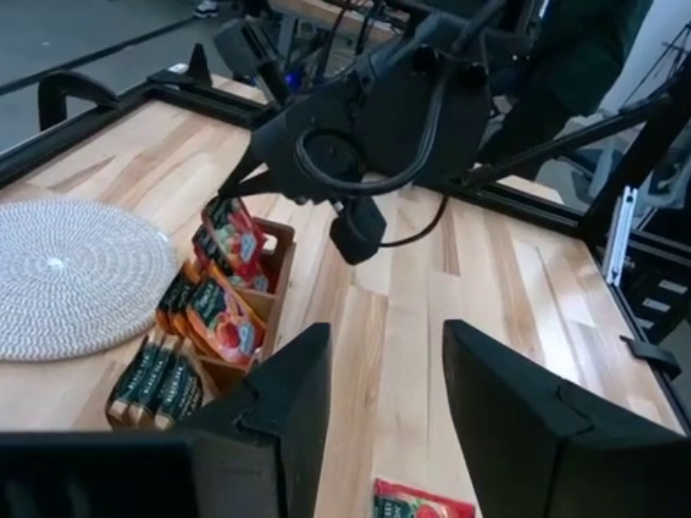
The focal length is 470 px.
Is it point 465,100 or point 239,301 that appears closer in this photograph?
point 465,100

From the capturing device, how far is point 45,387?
12.32 inches

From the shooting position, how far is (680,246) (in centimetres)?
80.0

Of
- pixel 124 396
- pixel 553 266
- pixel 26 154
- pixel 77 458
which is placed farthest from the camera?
pixel 553 266

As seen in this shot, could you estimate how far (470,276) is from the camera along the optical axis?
0.576 metres

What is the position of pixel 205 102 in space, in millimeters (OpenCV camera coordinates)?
(-219, -244, 730)

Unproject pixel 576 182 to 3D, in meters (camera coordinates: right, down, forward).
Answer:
(1.281, -0.428, 2.573)

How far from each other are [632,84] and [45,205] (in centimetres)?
401.2

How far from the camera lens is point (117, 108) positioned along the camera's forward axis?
24.53 inches

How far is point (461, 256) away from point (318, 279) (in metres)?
0.216

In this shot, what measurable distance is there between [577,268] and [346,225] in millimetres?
489

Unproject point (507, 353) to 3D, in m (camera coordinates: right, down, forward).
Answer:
(0.030, 0.018, 0.086)

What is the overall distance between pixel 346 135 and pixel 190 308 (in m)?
0.152

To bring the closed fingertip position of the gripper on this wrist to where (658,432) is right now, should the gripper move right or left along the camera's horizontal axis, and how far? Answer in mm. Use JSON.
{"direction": "right", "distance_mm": 29}

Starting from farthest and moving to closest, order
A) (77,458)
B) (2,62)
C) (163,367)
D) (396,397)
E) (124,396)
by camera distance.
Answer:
(2,62) → (396,397) → (163,367) → (124,396) → (77,458)

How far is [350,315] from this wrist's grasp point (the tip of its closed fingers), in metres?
0.351

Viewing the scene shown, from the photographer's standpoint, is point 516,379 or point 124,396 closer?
point 516,379

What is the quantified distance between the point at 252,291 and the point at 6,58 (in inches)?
117.20

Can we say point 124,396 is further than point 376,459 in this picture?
No

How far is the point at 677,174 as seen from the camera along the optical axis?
7.604 feet

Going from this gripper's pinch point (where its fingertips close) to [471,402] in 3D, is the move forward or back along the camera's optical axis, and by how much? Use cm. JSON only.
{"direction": "back", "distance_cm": 2.3}

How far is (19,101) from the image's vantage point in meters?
2.207

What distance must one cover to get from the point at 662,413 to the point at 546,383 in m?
0.524

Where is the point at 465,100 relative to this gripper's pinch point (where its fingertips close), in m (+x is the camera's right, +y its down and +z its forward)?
(0.048, -0.098, 0.120)

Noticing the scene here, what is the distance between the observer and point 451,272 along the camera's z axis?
57.3 centimetres

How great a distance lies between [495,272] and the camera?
1.978 feet

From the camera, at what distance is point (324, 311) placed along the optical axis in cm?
45.3
